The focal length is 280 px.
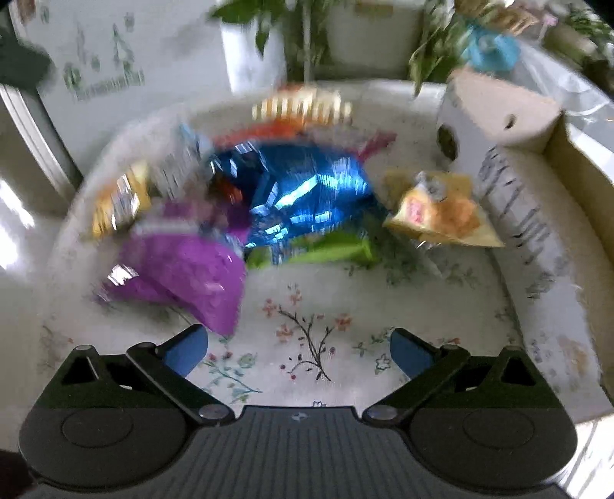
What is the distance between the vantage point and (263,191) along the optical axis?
5.60 inches

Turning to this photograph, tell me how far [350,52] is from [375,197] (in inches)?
21.12

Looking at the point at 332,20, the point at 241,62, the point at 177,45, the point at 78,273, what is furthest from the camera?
the point at 332,20

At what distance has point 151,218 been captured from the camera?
0.177 m

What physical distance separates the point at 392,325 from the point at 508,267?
96mm

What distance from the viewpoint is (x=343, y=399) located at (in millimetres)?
140

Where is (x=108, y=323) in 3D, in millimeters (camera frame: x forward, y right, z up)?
(163, -131, -42)

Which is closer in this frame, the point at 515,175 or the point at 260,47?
the point at 515,175

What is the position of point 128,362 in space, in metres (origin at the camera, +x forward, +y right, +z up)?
(0.073, -0.052, -0.031)

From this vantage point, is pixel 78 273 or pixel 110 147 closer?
pixel 78 273

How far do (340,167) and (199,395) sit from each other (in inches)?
5.15

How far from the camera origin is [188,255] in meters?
0.152

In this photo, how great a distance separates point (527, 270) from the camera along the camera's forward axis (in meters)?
0.138

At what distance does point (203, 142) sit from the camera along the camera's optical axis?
198 millimetres

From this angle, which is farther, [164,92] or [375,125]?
[164,92]

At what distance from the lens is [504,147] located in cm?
24.4

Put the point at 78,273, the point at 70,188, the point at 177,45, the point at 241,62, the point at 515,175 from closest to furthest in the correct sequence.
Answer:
the point at 515,175 → the point at 78,273 → the point at 177,45 → the point at 241,62 → the point at 70,188

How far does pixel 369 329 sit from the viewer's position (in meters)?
0.159

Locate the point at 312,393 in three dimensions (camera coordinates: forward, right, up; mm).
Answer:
(142, 8, -70)

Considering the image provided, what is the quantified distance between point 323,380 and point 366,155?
19.6cm

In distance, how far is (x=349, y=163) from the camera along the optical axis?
15.2 centimetres

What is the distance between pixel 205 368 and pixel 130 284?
0.223ft

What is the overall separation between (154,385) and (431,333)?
0.150m
